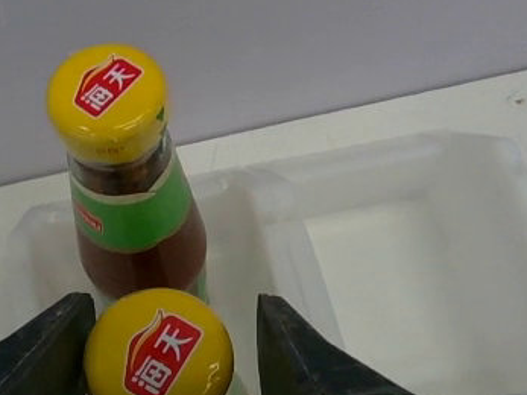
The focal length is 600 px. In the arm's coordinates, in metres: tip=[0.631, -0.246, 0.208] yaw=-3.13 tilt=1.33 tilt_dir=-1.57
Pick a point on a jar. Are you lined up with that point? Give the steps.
Jar: at (169, 394)
Where the gripper would land, going straight down: (172, 308)
Offset right in the image: about 0.000 m
Offset up in the image: about -0.024 m
Image right, in the arm's axes = (cos(yaw), sin(yaw)) = (cos(-3.13), sin(-3.13)) = (-1.000, -0.012)
Image up, in the arm's axes = (-sin(yaw), cos(yaw)) = (0.012, -1.000)
Move = offset right * image right + offset up * image up = 0.000 * (-1.000, -0.012) + (-0.024) * (0.012, -1.000) = (0.000, 0.024) m
Target = tip + move = (0.631, -0.246) + (0.000, 0.024) = (0.631, -0.222) m
Distance to move = sqrt(0.000^2 + 0.024^2) = 0.024 m
Lined up (within 0.02 m)? 0.024 >= 0.02, so no
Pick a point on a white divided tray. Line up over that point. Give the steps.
White divided tray: at (415, 246)
Where the gripper would land, going straight down: (172, 308)
Offset right in the image: about 0.136 m
Offset up in the image: about 0.098 m
Image right, in the arm's axes = (cos(yaw), sin(yaw)) = (cos(-3.13), sin(-3.13)) = (-1.000, -0.012)
Image up, in the arm's axes = (-sin(yaw), cos(yaw)) = (0.012, -1.000)
Move = offset right * image right + offset up * image up = 0.136 * (-1.000, -0.012) + 0.098 * (0.012, -1.000) = (-0.135, -0.100) m
Target = tip + move = (0.631, -0.246) + (-0.135, -0.100) = (0.496, -0.346) m
Distance to move = sqrt((-0.135)^2 + (-0.100)^2) = 0.168 m
Lined up already (within 0.02 m)? 0.168 >= 0.02, so no
